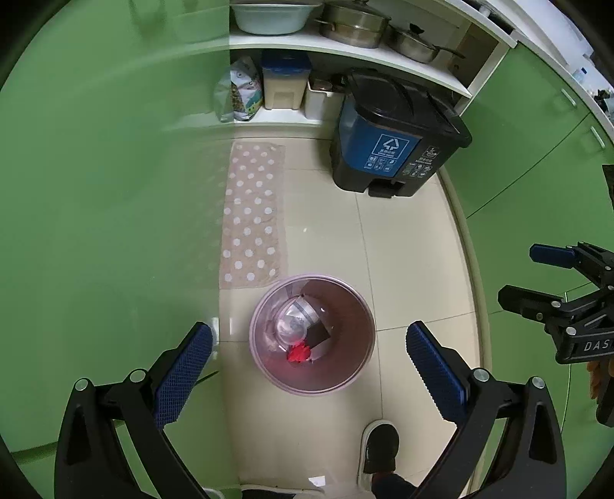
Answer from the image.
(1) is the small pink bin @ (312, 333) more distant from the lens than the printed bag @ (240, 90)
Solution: no
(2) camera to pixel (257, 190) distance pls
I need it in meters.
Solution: 0.784
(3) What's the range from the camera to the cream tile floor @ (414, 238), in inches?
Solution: 32.2
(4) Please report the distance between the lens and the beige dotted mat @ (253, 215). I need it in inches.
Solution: 29.5
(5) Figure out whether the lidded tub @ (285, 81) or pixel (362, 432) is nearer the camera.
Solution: pixel (362, 432)
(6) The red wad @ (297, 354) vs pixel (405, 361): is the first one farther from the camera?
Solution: no
